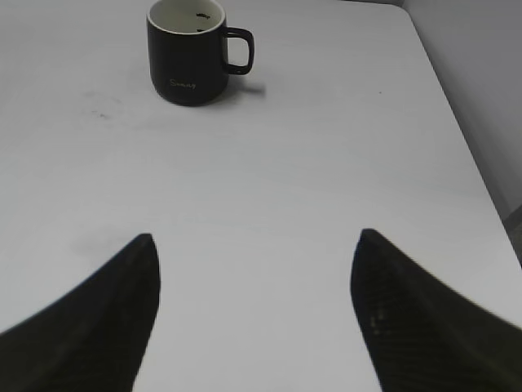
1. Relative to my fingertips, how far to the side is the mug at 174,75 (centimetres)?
8.1 cm left
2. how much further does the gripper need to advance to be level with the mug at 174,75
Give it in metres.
About 0.327 m
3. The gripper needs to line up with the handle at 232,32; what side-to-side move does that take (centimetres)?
2.0 cm left
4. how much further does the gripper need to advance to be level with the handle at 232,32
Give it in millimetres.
About 343 mm
